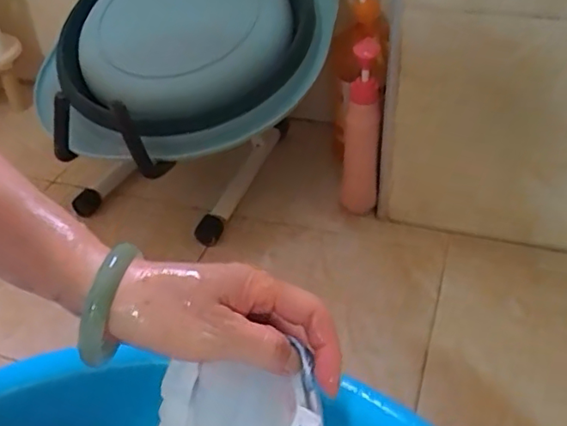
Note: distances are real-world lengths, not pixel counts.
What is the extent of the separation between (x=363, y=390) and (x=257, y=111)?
0.387 m

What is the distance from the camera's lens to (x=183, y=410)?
1.024 feet

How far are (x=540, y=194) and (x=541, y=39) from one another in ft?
0.706

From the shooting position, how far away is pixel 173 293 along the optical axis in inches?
11.44

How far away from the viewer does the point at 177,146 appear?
652 mm

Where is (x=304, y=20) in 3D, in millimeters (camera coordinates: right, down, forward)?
(25, -232, 688)

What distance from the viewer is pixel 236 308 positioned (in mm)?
301

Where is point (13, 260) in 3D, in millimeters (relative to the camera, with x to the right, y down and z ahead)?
(-142, 25, 301)

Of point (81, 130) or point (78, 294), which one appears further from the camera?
point (81, 130)

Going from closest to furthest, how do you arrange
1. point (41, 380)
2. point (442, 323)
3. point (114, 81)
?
point (41, 380)
point (442, 323)
point (114, 81)

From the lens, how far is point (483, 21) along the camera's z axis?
0.583 m

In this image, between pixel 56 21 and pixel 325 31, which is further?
pixel 56 21

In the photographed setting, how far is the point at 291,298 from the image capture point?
0.312m

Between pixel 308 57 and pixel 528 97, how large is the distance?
251 mm

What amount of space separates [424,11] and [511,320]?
0.344 meters

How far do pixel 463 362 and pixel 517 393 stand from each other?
57mm

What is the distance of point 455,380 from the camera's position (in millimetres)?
572

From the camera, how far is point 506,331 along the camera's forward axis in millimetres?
614

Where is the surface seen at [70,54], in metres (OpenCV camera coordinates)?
(-0.272, -0.202, 0.731)

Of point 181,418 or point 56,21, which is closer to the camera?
point 181,418

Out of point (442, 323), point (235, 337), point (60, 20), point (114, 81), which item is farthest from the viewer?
point (60, 20)

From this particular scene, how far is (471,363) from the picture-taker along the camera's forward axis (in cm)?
58.7

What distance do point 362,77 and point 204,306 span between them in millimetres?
462
